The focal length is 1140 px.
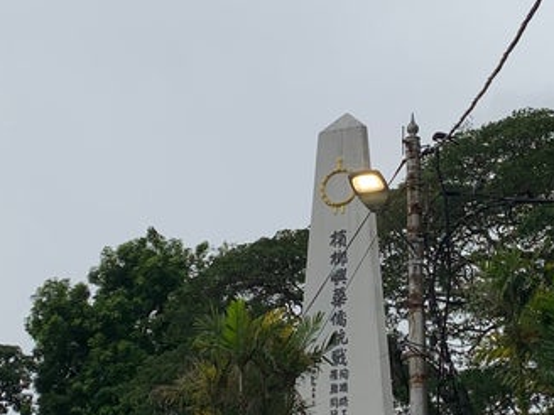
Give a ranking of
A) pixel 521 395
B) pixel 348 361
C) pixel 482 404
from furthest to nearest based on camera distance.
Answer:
pixel 482 404 → pixel 348 361 → pixel 521 395

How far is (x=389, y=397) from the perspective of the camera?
50.0 feet

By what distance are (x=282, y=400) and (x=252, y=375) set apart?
17.6 inches

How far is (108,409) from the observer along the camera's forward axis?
102 ft

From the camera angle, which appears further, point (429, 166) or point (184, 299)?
point (184, 299)

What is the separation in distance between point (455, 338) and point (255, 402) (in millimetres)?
14013

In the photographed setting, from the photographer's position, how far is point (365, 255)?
16.1 meters

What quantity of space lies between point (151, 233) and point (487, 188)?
48.0ft

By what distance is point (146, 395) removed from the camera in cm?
2643

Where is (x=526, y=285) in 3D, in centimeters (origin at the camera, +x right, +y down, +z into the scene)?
(270, 85, 1218)

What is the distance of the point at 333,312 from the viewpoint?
15.9 metres

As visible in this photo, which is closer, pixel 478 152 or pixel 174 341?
pixel 478 152

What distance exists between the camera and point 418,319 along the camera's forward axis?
324 inches

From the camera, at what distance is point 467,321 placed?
23351 millimetres

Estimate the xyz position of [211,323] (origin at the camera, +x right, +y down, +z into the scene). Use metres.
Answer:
(-0.61, 1.08, 10.73)

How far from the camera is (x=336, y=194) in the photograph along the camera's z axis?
16.7 metres

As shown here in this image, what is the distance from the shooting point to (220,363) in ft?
34.2

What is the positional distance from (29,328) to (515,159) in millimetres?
17761

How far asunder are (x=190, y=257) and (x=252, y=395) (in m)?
24.4

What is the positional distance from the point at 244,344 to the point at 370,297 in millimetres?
5518

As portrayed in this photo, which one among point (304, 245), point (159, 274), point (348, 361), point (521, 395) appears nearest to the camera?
point (521, 395)

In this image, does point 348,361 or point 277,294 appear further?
point 277,294

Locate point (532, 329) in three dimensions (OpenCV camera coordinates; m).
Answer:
(2.62, 1.26, 11.49)
